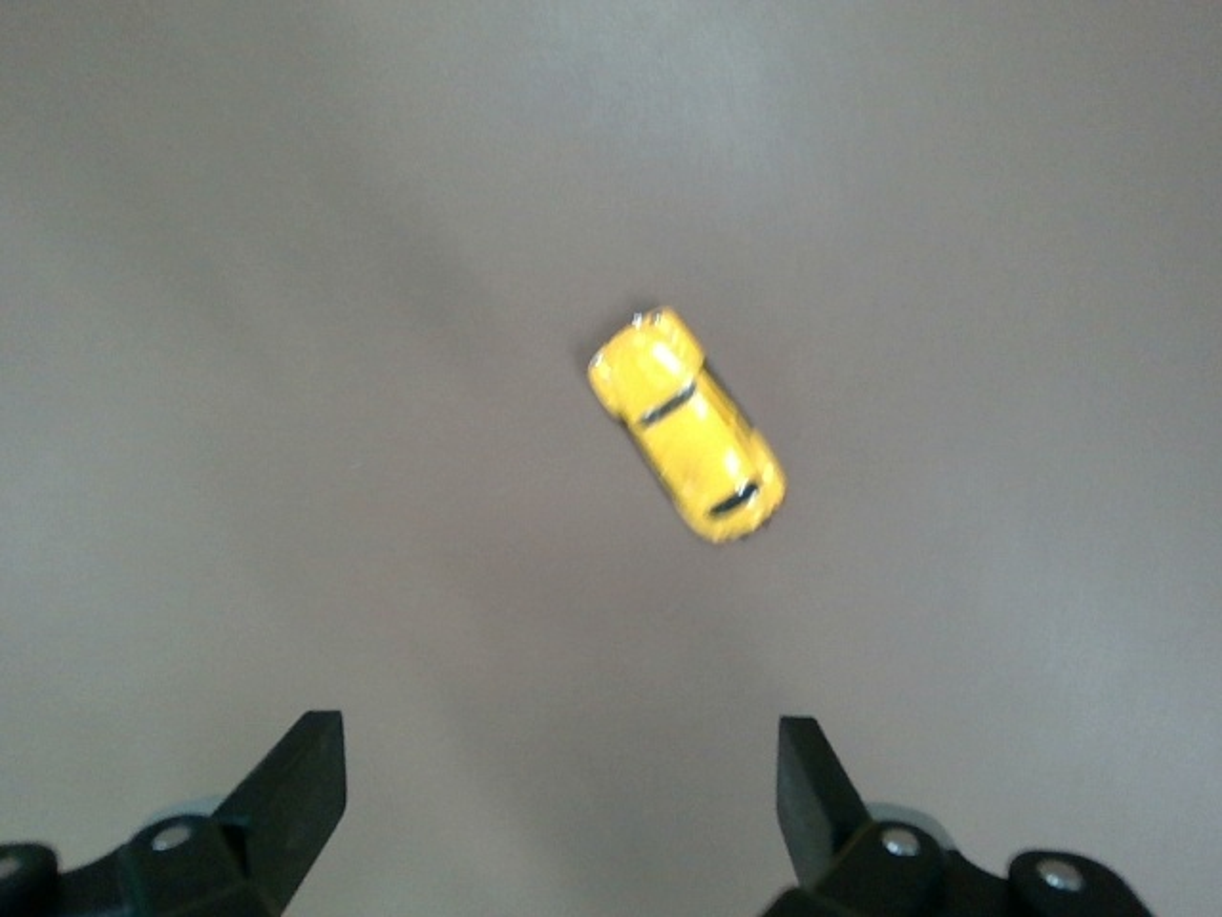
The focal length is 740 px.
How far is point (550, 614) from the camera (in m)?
0.36
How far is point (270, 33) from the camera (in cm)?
32.0
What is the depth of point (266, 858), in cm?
11.6
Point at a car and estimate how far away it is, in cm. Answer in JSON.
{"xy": [655, 383], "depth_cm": 30.8}
